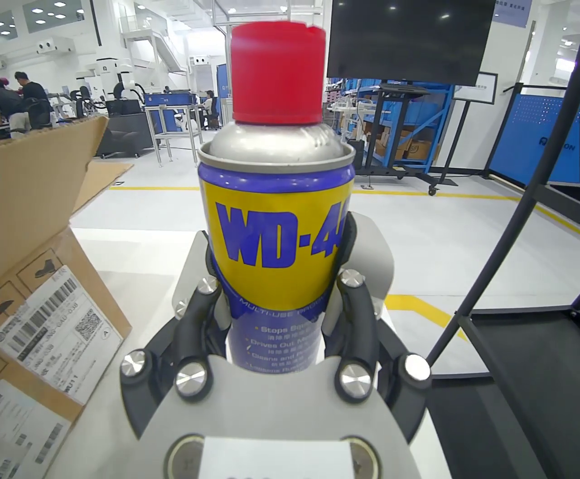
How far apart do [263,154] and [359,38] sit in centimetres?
246.1

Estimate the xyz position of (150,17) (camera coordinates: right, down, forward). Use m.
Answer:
(-2.967, -4.910, 4.507)

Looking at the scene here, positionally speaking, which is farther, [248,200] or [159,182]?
[159,182]

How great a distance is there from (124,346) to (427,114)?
10.341ft

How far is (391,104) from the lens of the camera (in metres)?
2.361

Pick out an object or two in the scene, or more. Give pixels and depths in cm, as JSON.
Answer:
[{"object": "spray can", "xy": [277, 203], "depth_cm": 6.5}]

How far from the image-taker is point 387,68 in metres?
1.844

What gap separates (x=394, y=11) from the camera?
1633 millimetres

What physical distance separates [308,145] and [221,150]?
1.09 inches

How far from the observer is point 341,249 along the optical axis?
91 millimetres

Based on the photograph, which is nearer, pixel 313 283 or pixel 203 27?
pixel 313 283

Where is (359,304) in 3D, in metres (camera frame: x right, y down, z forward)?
(0.026, 0.024, 0.072)

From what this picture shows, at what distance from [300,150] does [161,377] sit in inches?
3.39

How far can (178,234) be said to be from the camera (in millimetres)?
444

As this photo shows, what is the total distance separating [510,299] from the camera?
1.032 meters

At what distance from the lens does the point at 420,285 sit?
1153 mm

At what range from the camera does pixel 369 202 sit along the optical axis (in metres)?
2.059

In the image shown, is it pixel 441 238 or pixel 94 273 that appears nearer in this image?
pixel 94 273
